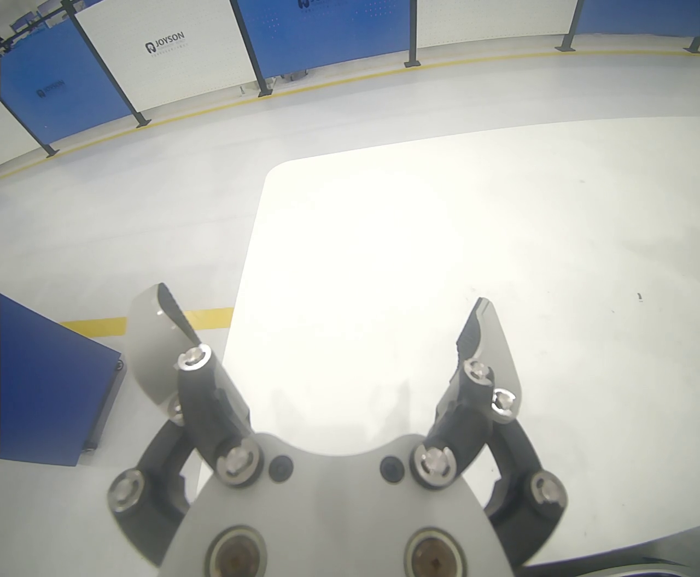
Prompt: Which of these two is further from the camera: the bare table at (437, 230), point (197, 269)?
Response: Point (197, 269).

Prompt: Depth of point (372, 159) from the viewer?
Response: 49.6 cm.

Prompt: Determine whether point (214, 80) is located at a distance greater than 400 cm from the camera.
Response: No.

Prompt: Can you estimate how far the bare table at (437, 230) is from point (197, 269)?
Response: 133.6 cm.

